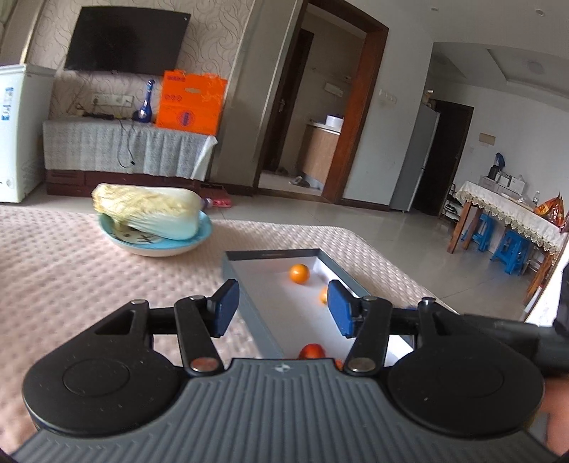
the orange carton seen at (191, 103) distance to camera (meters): 1.46
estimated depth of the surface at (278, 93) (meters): 2.06
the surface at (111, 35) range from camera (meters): 1.24
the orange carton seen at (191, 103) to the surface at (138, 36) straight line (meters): 0.78
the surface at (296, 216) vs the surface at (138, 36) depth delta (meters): 0.88
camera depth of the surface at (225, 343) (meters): 0.26
